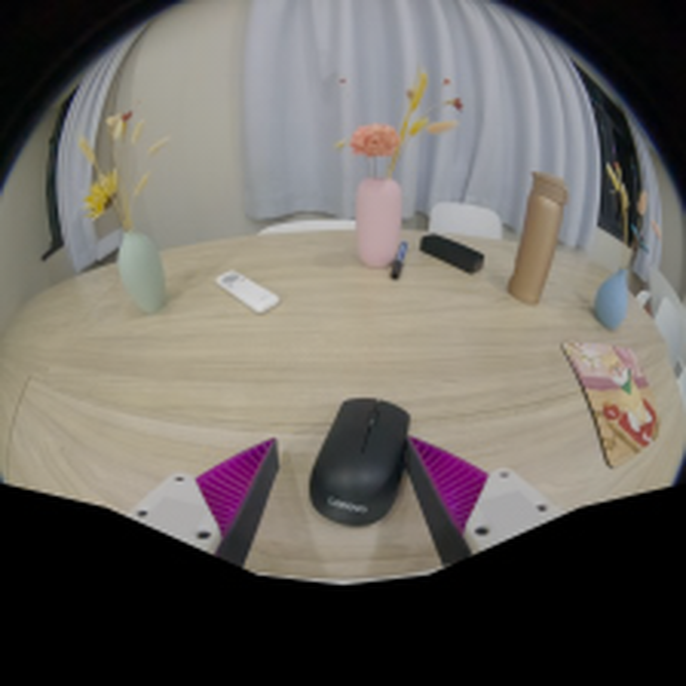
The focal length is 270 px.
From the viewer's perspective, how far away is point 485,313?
33.5cm

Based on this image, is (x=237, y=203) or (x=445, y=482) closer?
(x=445, y=482)

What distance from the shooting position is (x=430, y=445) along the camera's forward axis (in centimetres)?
14.6

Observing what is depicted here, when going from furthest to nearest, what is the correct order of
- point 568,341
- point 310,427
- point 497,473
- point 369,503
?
point 568,341 > point 310,427 > point 369,503 > point 497,473

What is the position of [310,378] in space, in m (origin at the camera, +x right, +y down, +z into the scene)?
(-0.031, 0.035, 0.252)

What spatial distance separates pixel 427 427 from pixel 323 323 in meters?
0.171

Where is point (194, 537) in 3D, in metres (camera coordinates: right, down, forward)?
(-0.048, 0.063, 0.057)

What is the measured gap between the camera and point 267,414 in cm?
22.0

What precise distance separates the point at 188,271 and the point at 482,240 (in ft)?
2.223

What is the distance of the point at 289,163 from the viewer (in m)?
0.779

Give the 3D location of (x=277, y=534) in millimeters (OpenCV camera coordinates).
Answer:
(-45, 131, 143)

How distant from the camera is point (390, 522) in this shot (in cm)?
15.1

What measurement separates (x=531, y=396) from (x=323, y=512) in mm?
232

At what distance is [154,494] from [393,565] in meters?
0.148

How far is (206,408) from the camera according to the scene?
221mm

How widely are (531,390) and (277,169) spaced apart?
3.129ft

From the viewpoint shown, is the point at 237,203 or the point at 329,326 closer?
the point at 329,326

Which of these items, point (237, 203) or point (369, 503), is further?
point (237, 203)

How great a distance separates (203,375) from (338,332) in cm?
15.7

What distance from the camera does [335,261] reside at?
44.8 cm

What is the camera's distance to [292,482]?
0.175 meters

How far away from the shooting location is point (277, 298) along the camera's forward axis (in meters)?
0.341

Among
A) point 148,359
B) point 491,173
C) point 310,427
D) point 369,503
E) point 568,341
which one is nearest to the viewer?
point 369,503
